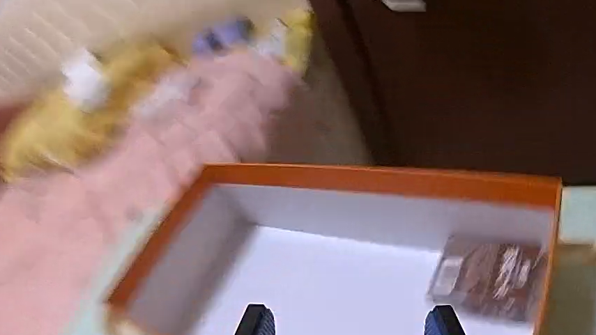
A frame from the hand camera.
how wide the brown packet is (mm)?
Around 40 millimetres
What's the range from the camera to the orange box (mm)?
Around 231 millimetres
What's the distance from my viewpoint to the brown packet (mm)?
Around 210 millimetres
